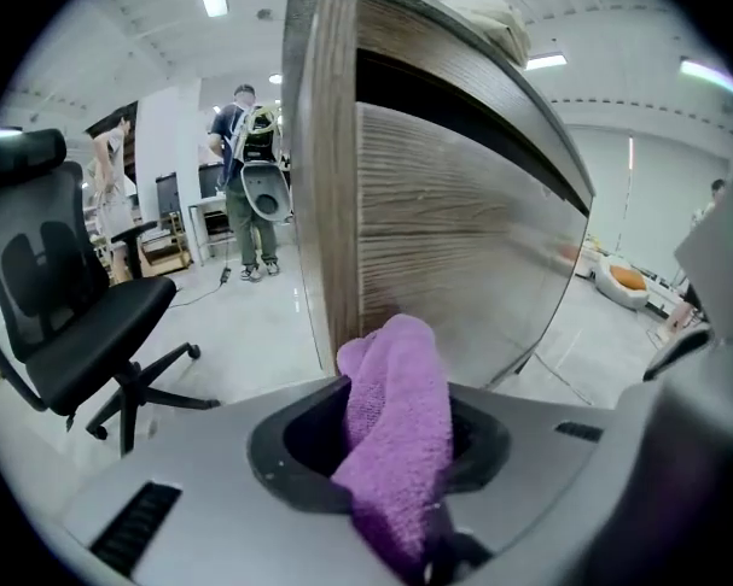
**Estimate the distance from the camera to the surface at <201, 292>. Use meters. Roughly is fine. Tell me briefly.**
Looks like 1.27 meters.

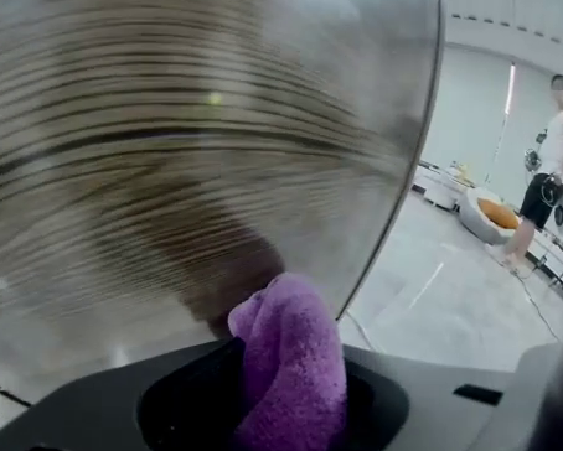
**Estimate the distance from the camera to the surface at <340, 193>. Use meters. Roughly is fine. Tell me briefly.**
Looks like 0.12 meters.

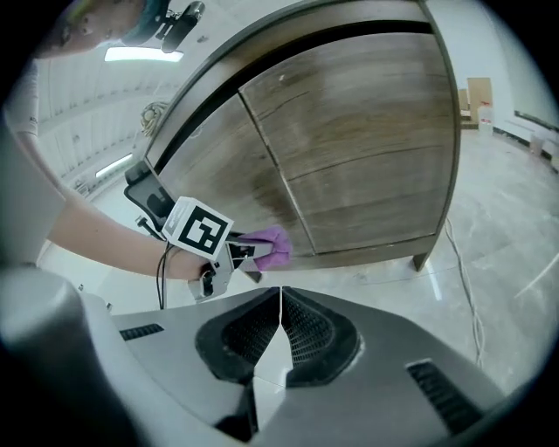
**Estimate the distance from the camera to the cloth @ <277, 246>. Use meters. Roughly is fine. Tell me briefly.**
Looks like 0.29 meters.

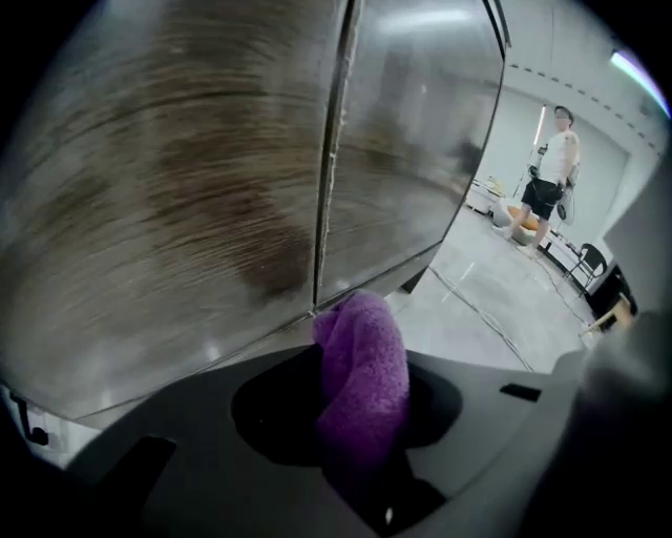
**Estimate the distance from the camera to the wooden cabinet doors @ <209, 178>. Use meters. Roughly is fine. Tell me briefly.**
Looks like 0.05 meters.

